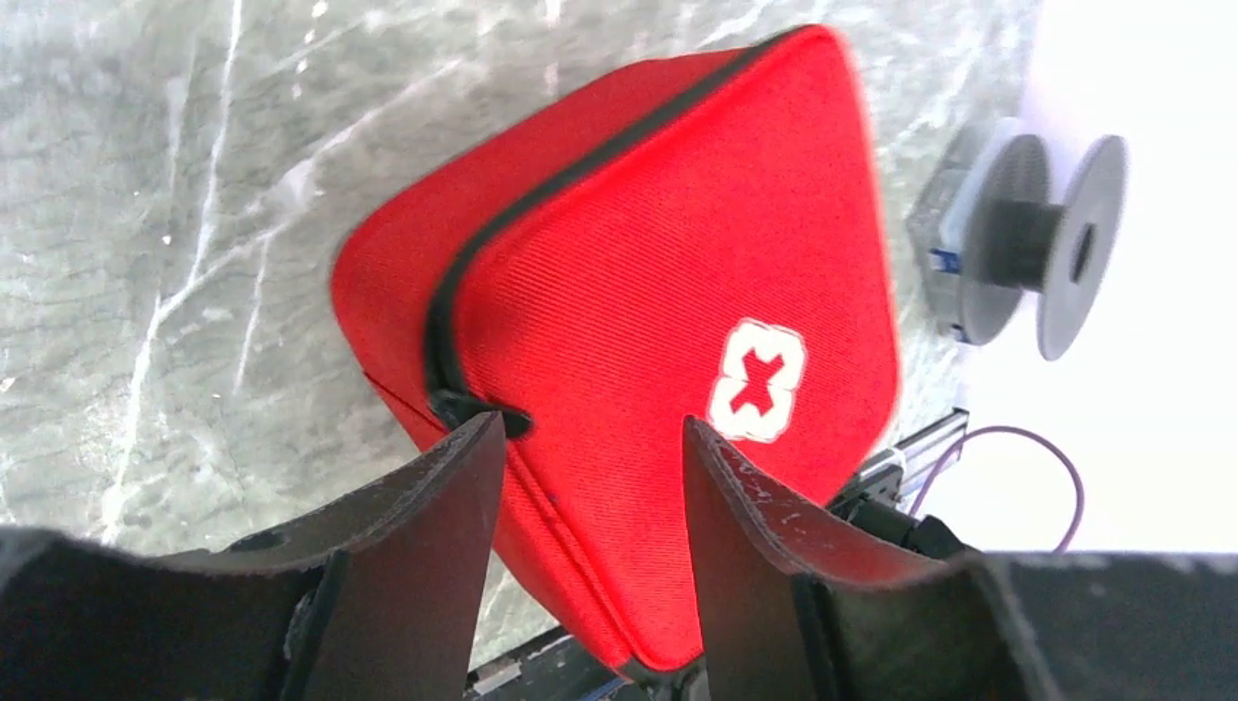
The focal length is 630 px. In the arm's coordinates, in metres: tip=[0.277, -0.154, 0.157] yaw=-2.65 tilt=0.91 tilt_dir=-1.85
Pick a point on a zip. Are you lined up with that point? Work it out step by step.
Zip: at (457, 405)
Spot straight below the gripper: (473, 373)
Gap right in the picture ≈ -0.004 m
Gap up in the picture ≈ -0.010 m
Picture right, in the arm's axes = (cos(yaw), sin(yaw)) = (cos(-2.65), sin(-2.65)) = (-0.882, -0.472)
Picture up, in the arm's axes = (-sin(yaw), cos(yaw)) = (0.472, -0.882)
Move = gap right × picture right + gap up × picture up = -0.004 × (-0.882, -0.472) + (-0.010) × (0.472, -0.882) = (-0.001, 0.011) m
Target = tip + move = (0.277, -0.154) + (-0.001, 0.011) = (0.276, -0.143) m
Length of the move = √((-0.001)² + 0.011²) = 0.011 m
Lined up (within 0.02 m)? 0.011 < 0.02, so yes
